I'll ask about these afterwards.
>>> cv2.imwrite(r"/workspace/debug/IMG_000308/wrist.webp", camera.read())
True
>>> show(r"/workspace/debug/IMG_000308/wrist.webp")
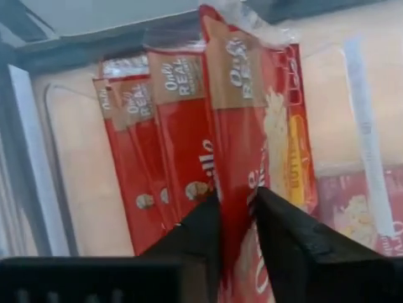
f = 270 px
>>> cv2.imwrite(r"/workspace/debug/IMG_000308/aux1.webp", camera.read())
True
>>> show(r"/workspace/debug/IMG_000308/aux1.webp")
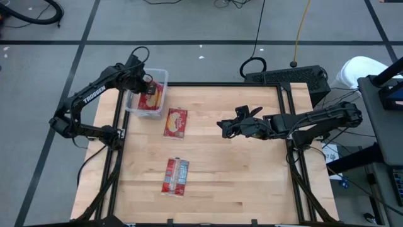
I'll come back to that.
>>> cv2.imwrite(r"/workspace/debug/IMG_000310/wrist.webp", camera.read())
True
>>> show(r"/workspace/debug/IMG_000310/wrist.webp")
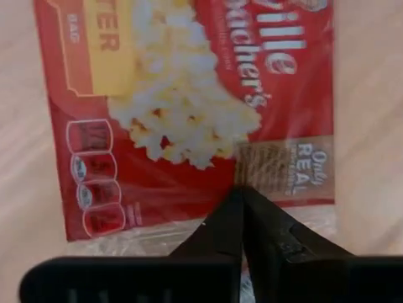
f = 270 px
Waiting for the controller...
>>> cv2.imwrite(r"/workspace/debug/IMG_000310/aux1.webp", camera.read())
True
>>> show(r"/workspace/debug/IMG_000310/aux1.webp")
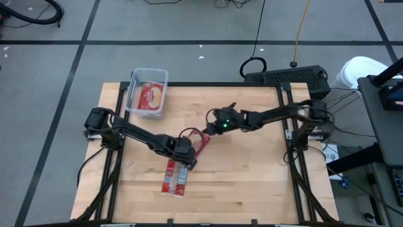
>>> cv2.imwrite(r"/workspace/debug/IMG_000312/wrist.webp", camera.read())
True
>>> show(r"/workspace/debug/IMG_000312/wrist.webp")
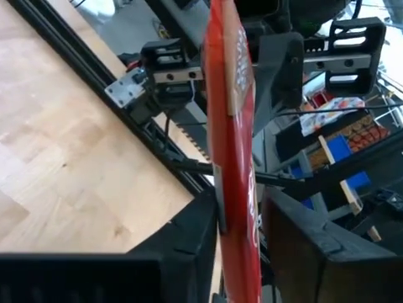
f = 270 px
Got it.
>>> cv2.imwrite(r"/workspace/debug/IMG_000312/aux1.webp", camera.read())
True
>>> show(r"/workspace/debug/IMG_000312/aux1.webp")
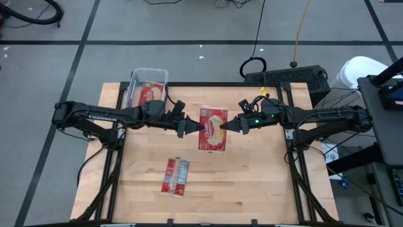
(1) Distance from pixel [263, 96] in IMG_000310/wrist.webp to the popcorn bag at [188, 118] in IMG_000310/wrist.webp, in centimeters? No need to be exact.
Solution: 3 centimeters
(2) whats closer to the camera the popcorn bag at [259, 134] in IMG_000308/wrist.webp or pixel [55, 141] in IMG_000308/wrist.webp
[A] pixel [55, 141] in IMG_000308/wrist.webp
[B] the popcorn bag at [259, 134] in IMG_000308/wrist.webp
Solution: [B] the popcorn bag at [259, 134] in IMG_000308/wrist.webp
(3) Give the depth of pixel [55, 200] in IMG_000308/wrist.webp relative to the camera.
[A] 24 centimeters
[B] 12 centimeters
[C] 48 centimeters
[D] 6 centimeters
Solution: [A] 24 centimeters
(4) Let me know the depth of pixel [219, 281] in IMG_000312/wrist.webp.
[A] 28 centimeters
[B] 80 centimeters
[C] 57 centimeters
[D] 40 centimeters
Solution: [C] 57 centimeters
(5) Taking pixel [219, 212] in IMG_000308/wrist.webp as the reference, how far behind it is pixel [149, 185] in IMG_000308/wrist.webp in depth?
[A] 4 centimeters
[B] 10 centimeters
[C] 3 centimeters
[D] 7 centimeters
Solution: [B] 10 centimeters
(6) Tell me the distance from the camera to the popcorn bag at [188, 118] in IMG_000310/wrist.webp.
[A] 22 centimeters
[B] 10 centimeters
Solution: [B] 10 centimeters
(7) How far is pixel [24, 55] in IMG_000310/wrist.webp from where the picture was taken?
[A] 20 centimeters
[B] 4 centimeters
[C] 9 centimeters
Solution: [C] 9 centimeters
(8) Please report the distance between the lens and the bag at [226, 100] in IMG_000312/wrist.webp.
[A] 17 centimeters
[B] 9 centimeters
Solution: [B] 9 centimeters
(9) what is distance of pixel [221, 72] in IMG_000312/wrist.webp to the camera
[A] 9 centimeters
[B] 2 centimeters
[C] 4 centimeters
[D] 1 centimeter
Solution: [A] 9 centimeters
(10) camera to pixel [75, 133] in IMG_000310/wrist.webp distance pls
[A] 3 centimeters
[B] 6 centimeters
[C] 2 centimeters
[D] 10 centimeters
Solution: [D] 10 centimeters
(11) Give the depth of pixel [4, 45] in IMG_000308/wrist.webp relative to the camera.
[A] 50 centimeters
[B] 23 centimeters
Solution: [B] 23 centimeters
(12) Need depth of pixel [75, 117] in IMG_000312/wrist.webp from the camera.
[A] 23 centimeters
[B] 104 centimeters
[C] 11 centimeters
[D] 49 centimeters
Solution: [D] 49 centimeters
